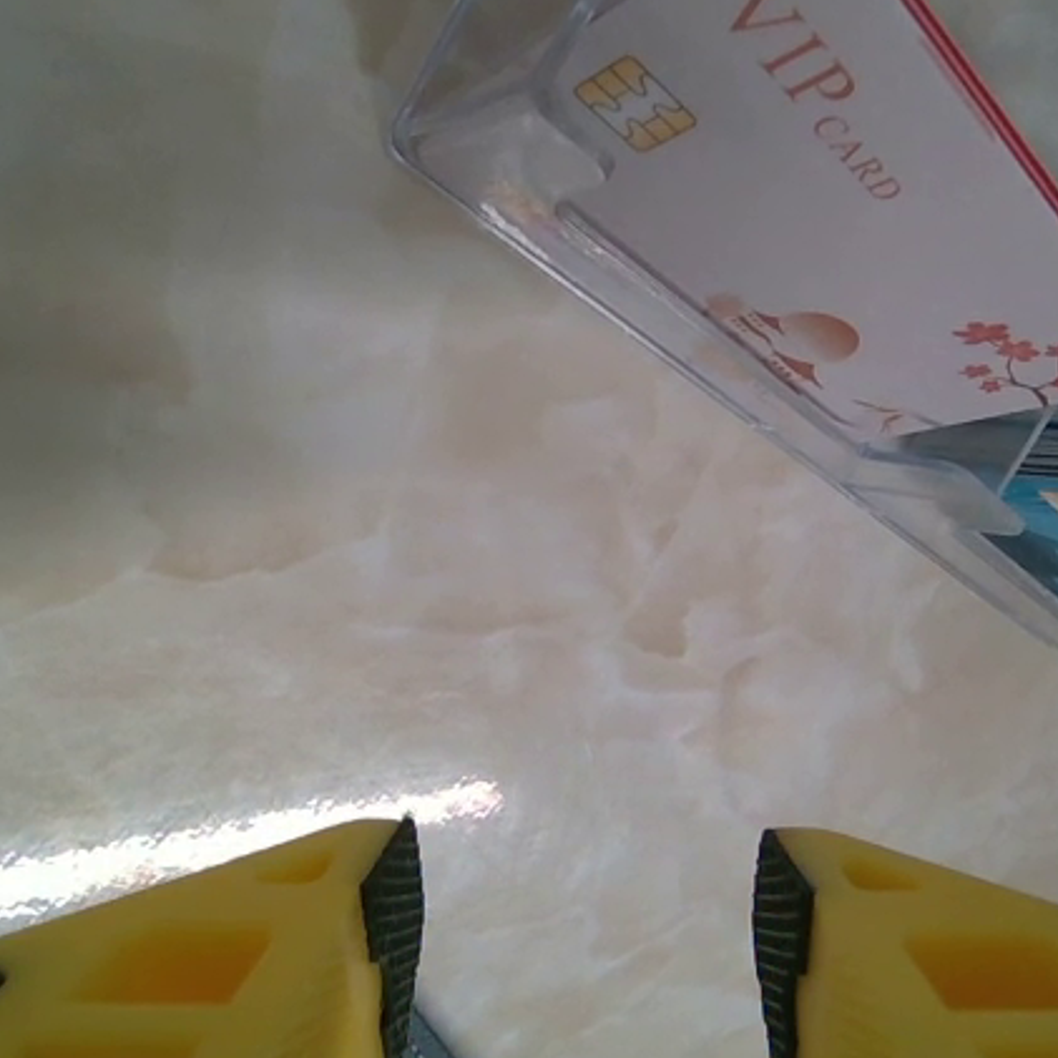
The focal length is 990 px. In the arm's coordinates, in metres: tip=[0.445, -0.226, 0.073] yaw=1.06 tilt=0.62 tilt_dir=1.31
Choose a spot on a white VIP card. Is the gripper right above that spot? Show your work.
White VIP card: at (873, 177)
Spot straight below the gripper: (366, 659)
Gap right in the picture ≈ 0.046 m
Gap up in the picture ≈ 0.063 m
Picture right, in the arm's axes = (cos(yaw), sin(yaw)) = (cos(1.06), sin(1.06)) = (0.489, 0.872)
Picture up, in the arm's axes = (-sin(yaw), cos(yaw)) = (-0.872, 0.489)
Move = gap right × picture right + gap up × picture up = 0.046 × (0.489, 0.872) + 0.063 × (-0.872, 0.489) = (-0.032, 0.071) m
Goal = tip + move = (0.445, -0.226) + (-0.032, 0.071) = (0.413, -0.155) m
Length of the move = √((-0.032)² + 0.071²) = 0.078 m
Lined up (within 0.02 m)? 0.078 ≥ 0.02, so no
